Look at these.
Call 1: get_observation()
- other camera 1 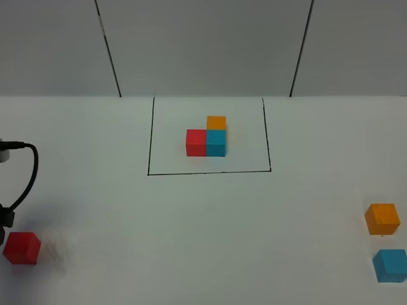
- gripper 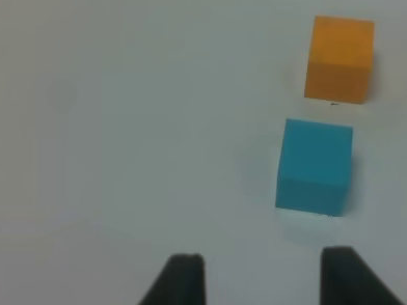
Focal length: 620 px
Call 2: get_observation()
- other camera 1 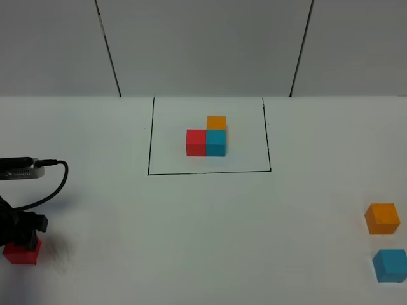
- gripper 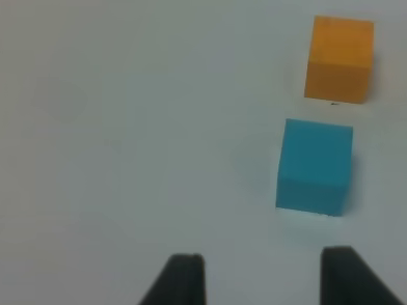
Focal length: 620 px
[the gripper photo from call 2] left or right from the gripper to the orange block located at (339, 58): right
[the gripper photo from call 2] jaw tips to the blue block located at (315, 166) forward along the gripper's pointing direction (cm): 22.2
